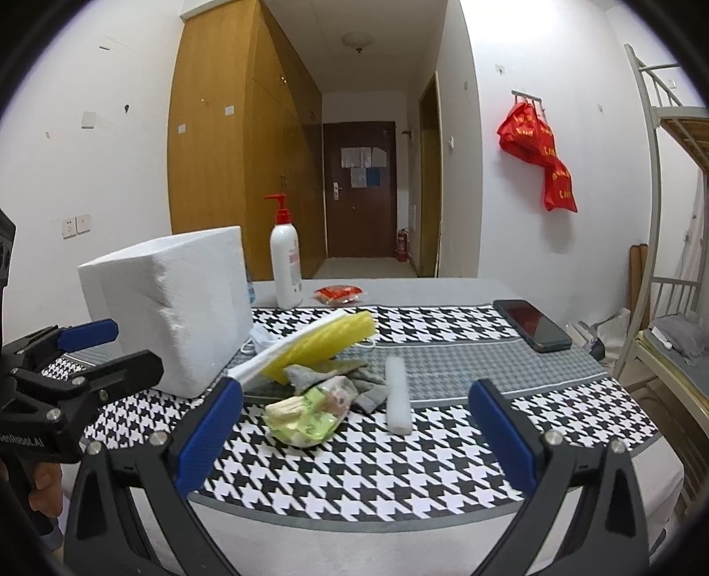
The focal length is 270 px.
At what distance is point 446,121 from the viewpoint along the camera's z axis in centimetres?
156.5

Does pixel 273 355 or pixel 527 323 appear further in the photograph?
pixel 527 323

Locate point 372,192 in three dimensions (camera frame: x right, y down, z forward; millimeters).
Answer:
(248, -1560, 3665)

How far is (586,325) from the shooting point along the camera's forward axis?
125.4 centimetres

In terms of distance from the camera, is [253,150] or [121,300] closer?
[121,300]

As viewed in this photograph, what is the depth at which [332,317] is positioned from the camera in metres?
0.233

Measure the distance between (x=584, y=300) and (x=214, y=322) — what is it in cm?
198.1

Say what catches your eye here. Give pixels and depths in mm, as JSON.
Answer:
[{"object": "yellow sponge", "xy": [328, 339], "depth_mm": 226}, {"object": "desk", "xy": [448, 466], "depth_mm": 175}, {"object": "white foam box", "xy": [168, 310], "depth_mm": 209}]

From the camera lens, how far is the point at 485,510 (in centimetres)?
13.1

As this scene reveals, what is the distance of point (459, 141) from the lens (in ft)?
4.552

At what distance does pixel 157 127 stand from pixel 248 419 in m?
1.841

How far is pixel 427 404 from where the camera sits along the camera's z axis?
9.61 inches

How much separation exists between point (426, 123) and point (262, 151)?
176.7cm

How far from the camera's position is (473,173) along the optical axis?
1269 mm

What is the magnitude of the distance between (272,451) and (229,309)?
192 mm

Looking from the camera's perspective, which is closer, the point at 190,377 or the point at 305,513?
the point at 305,513

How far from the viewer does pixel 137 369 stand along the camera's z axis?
95mm

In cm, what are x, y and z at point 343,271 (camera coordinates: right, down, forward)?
(-14.9, -38.0, 340.3)
